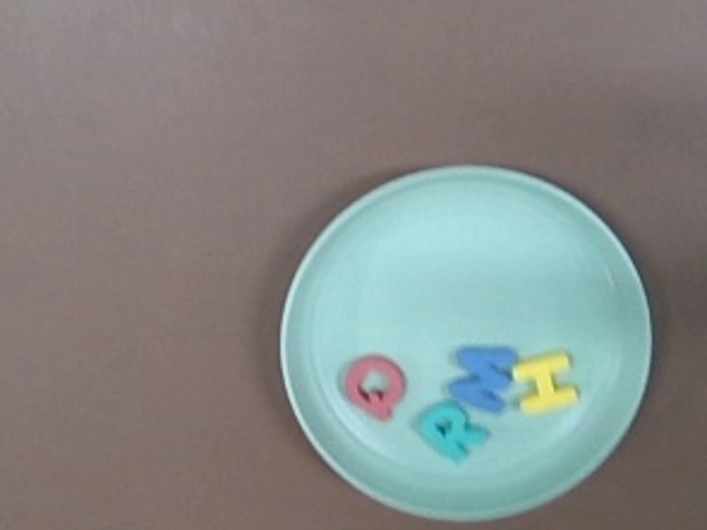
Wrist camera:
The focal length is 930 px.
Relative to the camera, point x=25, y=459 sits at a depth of 0.558 m.
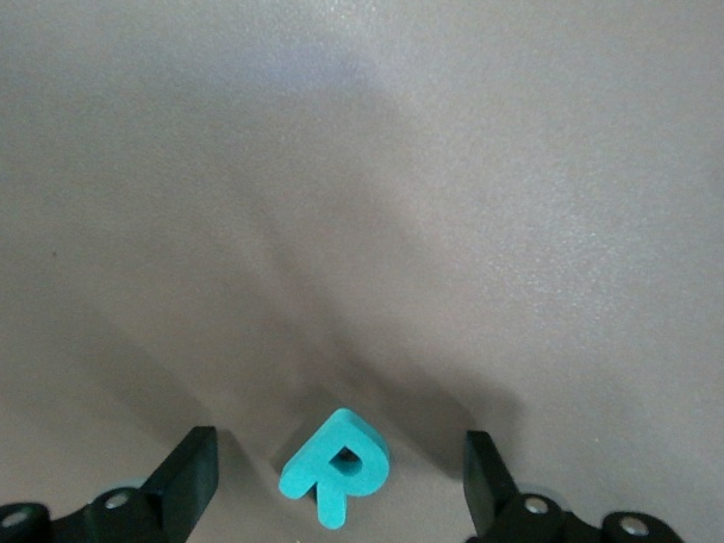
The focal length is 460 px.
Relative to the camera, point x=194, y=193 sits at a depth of 0.137 m.
